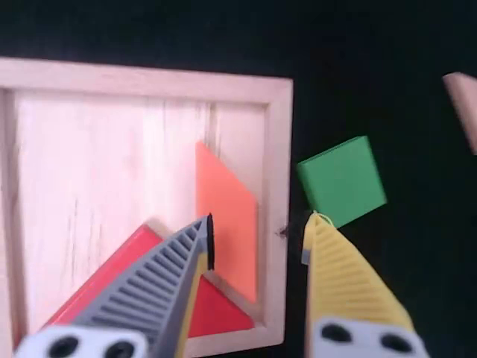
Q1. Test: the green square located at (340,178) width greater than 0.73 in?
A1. Yes.

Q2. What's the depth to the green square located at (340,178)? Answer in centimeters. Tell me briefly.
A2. The distance from the camera to the green square located at (340,178) is 16.0 cm.

